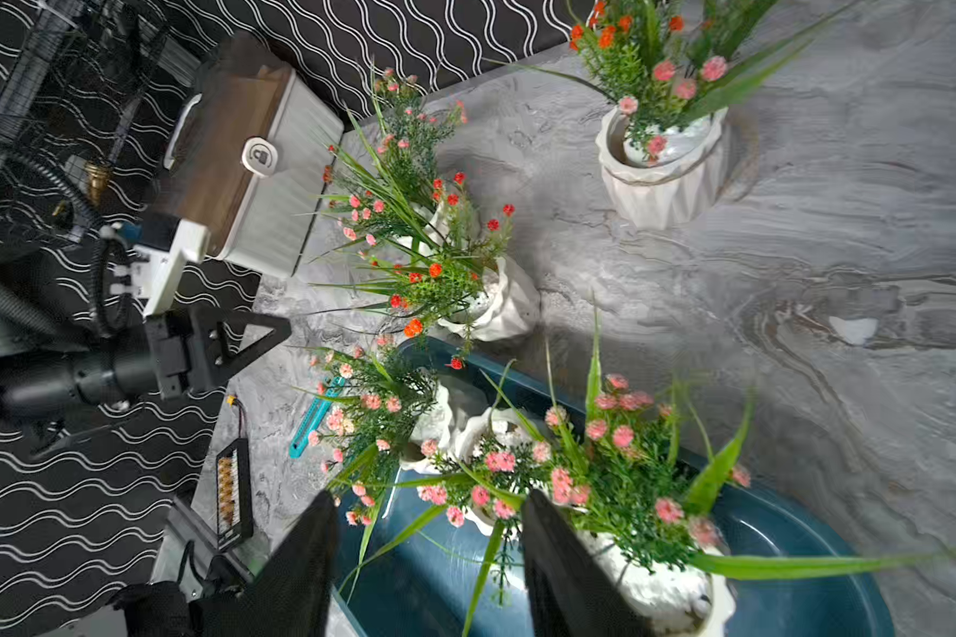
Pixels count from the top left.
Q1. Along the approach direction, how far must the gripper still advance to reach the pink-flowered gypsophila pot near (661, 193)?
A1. Around 23.0 centimeters to go.

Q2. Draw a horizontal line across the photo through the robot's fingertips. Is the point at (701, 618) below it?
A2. Yes.

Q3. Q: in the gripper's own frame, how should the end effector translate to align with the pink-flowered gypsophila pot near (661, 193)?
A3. Needs 17.7 centimeters right and 3.4 centimeters up to point at the pink-flowered gypsophila pot near (661, 193).

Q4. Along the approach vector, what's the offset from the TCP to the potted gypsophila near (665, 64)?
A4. 17.2 centimeters.

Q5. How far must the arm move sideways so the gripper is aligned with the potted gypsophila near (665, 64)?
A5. It's 12.6 centimeters right.

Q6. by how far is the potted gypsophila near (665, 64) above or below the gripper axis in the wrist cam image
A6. The potted gypsophila near (665, 64) is 10.9 centimeters up.

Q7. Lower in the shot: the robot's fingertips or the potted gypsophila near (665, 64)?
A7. In the shot, the robot's fingertips appear lower than the potted gypsophila near (665, 64).

